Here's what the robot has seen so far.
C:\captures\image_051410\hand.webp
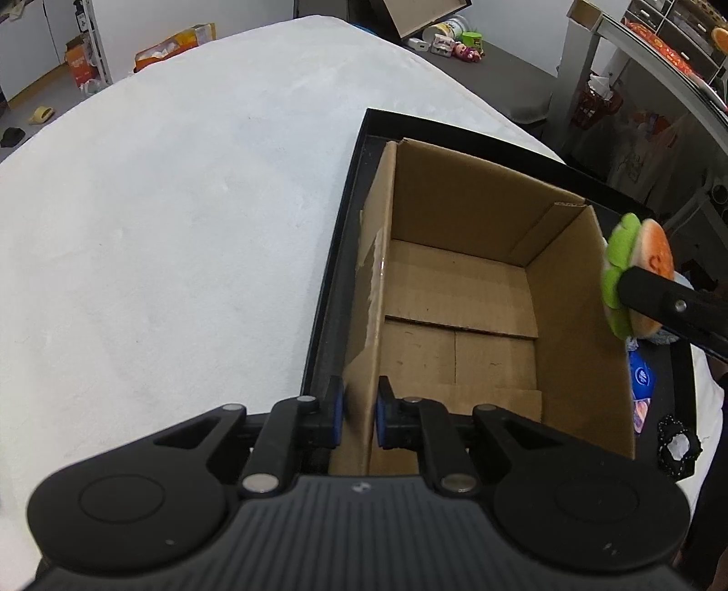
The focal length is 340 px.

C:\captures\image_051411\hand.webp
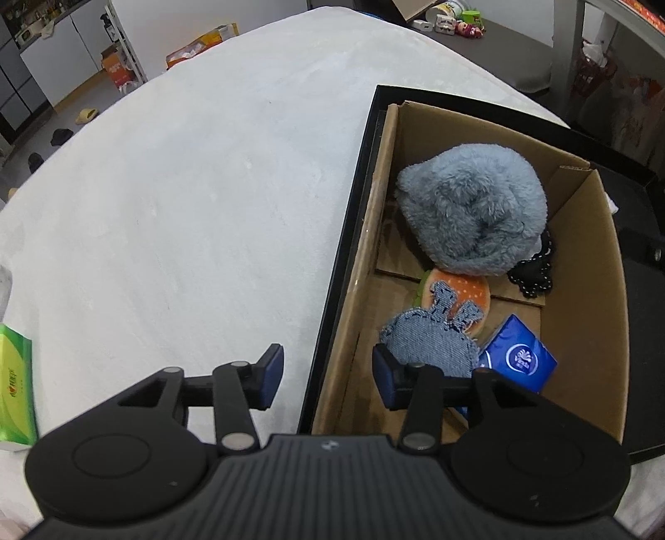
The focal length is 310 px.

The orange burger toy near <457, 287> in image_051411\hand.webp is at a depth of 17.8 centimetres.
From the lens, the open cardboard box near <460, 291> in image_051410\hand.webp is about 24.1 centimetres away.
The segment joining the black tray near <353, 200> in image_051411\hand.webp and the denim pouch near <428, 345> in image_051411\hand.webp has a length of 12.0 centimetres.
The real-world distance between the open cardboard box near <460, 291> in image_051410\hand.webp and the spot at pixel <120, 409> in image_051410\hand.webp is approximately 25.8 centimetres.
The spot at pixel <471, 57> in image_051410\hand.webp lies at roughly 54.8 centimetres from the camera.
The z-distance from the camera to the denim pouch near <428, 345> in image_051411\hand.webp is 16.1 centimetres.
